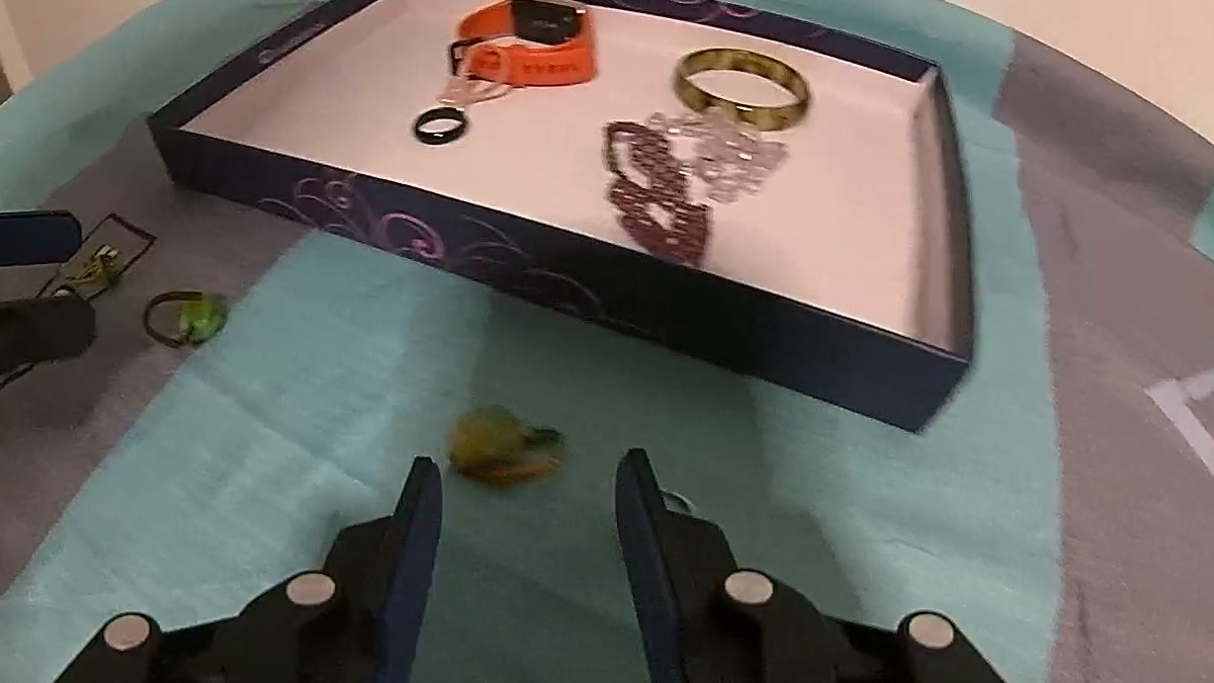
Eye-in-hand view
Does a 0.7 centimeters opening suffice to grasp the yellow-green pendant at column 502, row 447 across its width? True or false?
False.
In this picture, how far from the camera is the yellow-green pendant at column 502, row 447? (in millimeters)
It's about 139 millimeters away.
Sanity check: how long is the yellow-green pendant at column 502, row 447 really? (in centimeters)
around 2.5 centimeters
